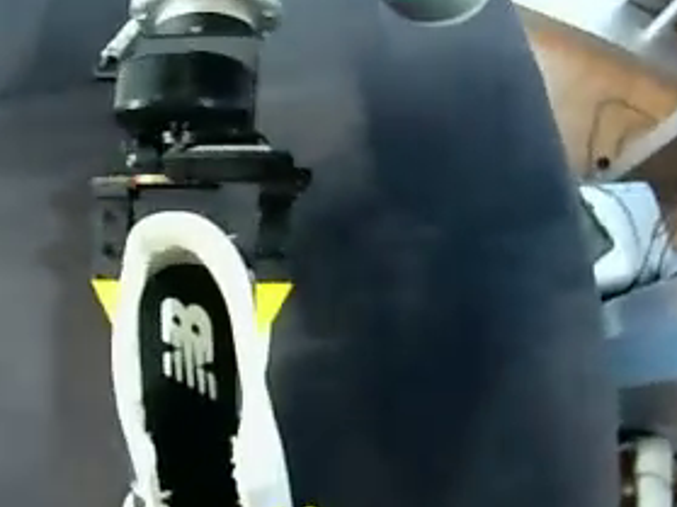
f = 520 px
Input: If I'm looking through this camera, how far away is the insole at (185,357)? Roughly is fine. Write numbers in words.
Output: Twenty-eight centimetres
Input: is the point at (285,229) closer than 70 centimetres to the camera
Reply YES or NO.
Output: YES
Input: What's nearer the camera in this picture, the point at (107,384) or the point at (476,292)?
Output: The point at (107,384)
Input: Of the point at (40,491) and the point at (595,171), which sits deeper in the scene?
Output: The point at (595,171)
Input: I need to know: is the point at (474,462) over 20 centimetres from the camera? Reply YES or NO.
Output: YES
